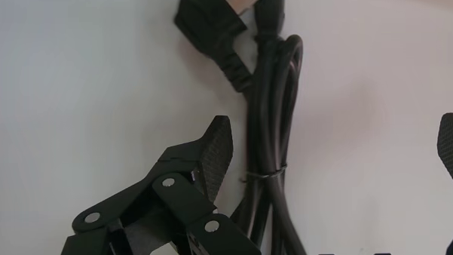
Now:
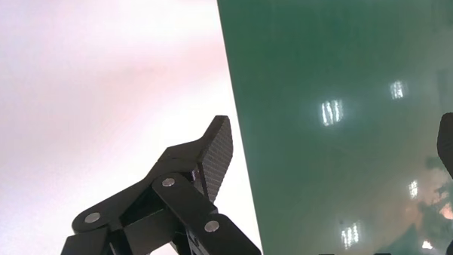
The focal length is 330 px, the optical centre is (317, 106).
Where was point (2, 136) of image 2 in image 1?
[384, 169]
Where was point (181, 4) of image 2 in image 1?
out of view
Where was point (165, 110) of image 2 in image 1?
out of view
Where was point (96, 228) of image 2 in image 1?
on the gripper
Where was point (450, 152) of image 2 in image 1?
on the gripper
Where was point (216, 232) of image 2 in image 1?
on the gripper
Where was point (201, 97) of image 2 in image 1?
out of view
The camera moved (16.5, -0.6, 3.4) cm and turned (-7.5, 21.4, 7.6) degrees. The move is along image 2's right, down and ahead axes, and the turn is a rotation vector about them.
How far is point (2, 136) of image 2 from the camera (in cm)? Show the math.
In image 1: (384, 169)
Lens distortion: small
Corrected for the turn = (384, 169) rotated by (7.5, -21.4, -7.6) degrees = (264, 123)
Parallax in x = 264 - 2 = 262 px
Pixels from centre = 264 - 317 = -53 px
Depth = (focal length · move right - pixels from centre · move ahead) / parallax = (330 · 16.5 - (-53) · 3.4) / 262 = (5445 - (-180.2)) / 262 = 5625.2 / 262 = 21.5 cm
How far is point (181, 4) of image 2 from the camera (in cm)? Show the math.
In image 1: out of view, so can't triangulate
Estimated depth ≈ 31.2 cm
